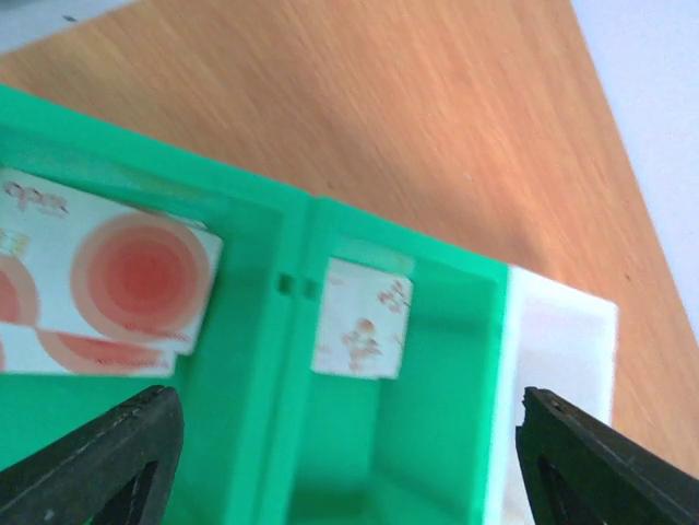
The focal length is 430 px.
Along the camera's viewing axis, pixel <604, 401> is 27.2 centimetres out.
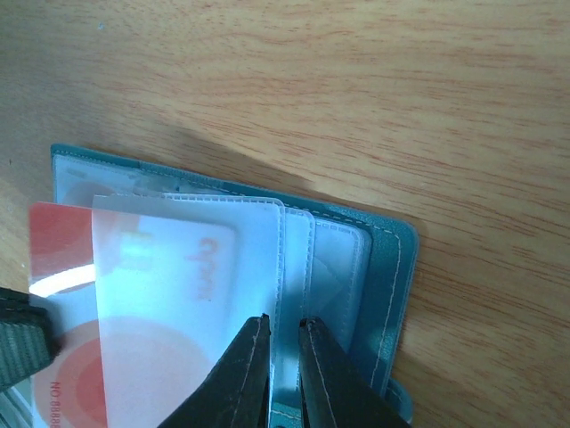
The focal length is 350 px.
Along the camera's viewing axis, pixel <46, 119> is 16.7 centimetres out.
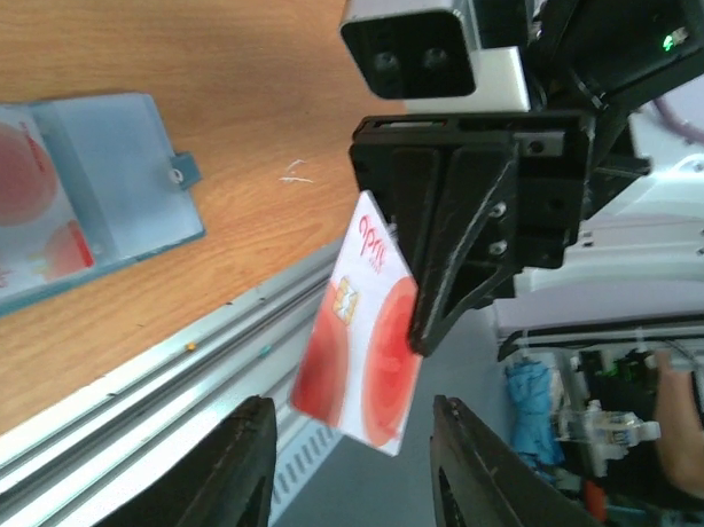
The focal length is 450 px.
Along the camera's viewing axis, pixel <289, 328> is 39.0 centimetres out.
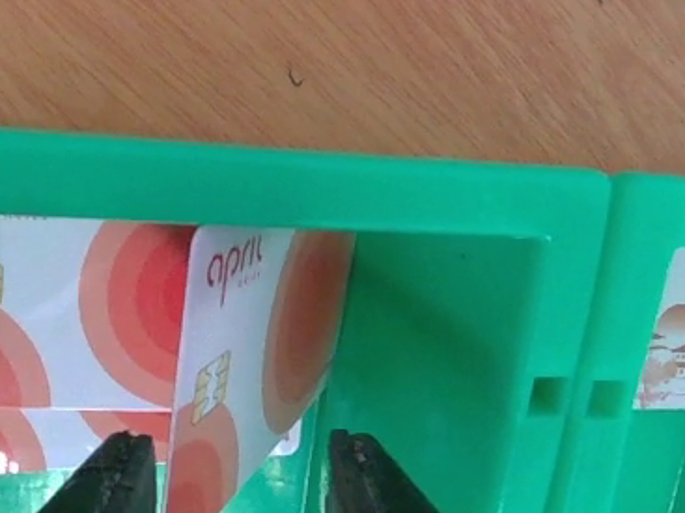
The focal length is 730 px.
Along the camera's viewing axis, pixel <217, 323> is 10.4 centimetres out.
